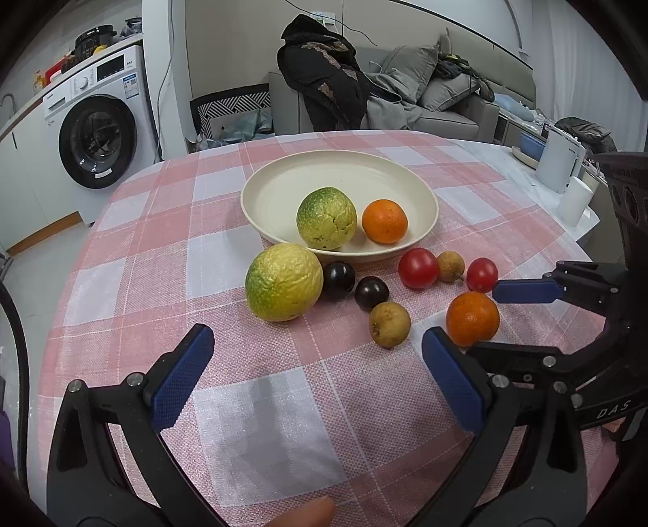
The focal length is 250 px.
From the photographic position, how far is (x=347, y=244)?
0.213 metres

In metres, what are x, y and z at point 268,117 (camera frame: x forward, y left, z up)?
(1.471, 0.321, 0.912)

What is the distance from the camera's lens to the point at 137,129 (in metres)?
0.803

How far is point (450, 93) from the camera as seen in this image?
110.9 centimetres

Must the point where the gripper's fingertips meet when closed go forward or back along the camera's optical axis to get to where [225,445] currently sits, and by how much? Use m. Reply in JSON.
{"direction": "back", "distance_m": 0.029}

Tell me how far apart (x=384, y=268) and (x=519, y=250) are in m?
0.176

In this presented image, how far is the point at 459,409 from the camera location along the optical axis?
6.5 cm

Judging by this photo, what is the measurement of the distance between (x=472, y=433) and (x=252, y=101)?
1768 mm

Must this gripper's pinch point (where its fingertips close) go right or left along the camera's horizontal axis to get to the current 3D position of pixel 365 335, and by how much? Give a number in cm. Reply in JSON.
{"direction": "right", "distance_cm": 3.2}

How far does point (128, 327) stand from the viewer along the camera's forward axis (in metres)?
0.149

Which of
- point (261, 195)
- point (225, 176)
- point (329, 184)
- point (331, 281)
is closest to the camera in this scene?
point (331, 281)

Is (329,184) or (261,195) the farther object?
(329,184)

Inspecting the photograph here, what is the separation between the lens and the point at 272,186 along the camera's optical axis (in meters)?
0.271

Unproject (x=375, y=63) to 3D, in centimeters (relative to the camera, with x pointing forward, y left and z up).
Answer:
(128.8, -39.8, 128.8)

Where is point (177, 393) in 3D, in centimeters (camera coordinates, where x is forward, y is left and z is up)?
(7.0, 5.1, -5.1)

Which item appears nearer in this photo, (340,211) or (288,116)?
(340,211)

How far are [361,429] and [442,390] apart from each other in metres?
0.058

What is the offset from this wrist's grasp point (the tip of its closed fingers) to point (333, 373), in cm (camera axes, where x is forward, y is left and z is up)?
(0.6, -1.1, -3.7)

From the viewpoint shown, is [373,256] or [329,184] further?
[329,184]

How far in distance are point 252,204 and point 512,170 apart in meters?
0.874

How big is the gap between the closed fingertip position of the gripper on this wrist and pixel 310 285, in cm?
2.1

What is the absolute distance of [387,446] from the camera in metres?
0.102

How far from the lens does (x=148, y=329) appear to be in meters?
0.150

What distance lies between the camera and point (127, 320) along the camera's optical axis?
0.504 ft

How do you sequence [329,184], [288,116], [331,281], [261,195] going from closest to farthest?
[331,281] < [261,195] < [329,184] < [288,116]

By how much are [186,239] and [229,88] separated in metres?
1.552

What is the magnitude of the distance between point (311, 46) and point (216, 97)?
812 mm
